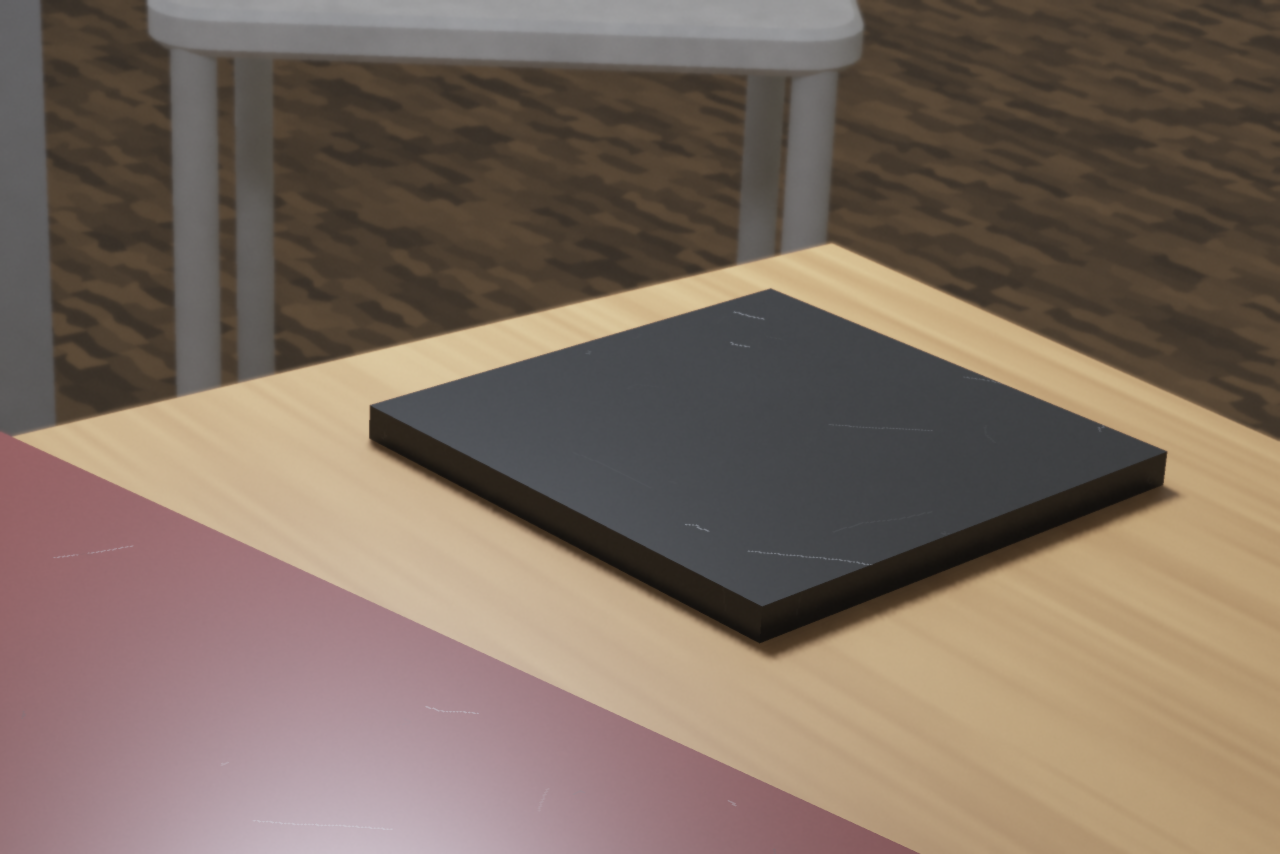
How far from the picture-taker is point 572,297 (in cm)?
270.1

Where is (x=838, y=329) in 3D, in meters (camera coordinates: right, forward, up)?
(0.033, 0.505, 0.016)

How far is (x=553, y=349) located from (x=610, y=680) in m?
0.116

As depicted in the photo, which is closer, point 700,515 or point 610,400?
point 700,515

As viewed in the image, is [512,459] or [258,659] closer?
[258,659]

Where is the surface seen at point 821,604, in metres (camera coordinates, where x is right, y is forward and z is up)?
(0.025, 0.418, -0.024)

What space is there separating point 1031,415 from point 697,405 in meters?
0.052

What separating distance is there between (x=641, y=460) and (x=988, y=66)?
3.026 meters

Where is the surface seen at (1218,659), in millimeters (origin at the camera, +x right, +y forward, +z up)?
(78, 413, -32)

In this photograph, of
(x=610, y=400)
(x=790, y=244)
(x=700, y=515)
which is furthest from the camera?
(x=790, y=244)

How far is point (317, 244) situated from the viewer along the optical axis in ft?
9.182

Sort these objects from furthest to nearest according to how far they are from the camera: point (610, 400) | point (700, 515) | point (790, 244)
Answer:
1. point (790, 244)
2. point (610, 400)
3. point (700, 515)

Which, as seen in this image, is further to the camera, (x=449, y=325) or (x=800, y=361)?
(x=449, y=325)

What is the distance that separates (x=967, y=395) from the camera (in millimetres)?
481

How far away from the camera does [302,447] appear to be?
465 mm

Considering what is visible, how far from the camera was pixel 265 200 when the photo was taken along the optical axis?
2.284m

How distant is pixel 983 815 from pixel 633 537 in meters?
0.077

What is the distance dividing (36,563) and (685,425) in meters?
0.102

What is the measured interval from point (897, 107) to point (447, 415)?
2839 millimetres

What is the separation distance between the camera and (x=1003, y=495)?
0.446 metres

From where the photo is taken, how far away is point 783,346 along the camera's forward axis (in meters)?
0.497

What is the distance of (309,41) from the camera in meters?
1.835

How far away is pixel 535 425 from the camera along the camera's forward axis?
463mm
